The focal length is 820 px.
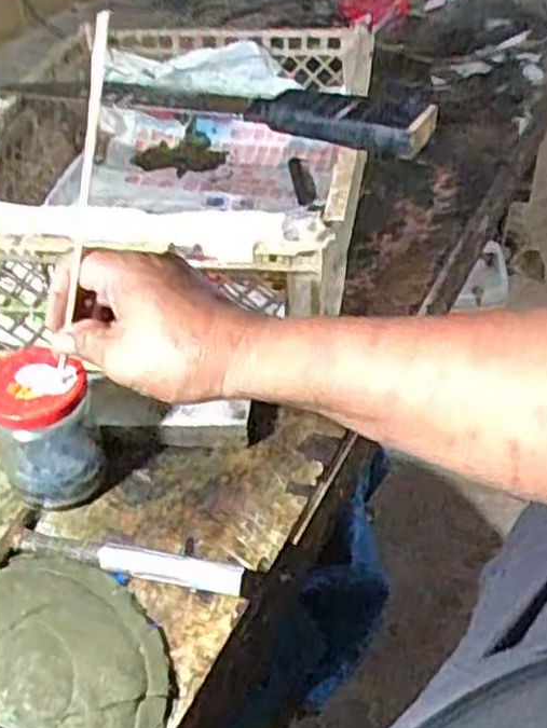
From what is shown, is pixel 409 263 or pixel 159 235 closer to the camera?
pixel 159 235

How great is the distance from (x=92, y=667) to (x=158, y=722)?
0.050 metres

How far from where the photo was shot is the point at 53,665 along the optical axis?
0.445 meters

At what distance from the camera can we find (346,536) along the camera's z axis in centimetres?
90.8

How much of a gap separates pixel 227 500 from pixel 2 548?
0.483ft

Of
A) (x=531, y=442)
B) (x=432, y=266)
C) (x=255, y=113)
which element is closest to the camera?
(x=531, y=442)

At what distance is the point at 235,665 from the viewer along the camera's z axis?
0.950 metres

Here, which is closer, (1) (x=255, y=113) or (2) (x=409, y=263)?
(1) (x=255, y=113)

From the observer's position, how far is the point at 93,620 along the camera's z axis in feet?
1.536

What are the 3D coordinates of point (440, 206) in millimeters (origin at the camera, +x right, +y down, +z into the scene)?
(167, -157, 834)

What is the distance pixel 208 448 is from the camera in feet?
1.881

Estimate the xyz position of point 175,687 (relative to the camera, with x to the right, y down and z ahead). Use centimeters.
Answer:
(-5.5, 18.0, 44.2)

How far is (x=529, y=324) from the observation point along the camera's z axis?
382 millimetres

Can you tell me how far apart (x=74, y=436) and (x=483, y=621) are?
0.295 metres

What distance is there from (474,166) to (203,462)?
50.7 cm

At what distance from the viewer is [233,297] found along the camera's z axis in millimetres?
579

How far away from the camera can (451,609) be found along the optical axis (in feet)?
3.641

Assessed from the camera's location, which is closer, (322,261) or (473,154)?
(322,261)

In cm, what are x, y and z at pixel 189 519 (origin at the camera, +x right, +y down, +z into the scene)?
(-5.6, 10.3, 53.3)

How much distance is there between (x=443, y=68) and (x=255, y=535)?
2.547 feet

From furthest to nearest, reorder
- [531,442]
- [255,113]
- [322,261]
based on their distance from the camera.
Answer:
[255,113] > [322,261] > [531,442]

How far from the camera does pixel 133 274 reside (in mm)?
425

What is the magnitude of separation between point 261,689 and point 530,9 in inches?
39.54
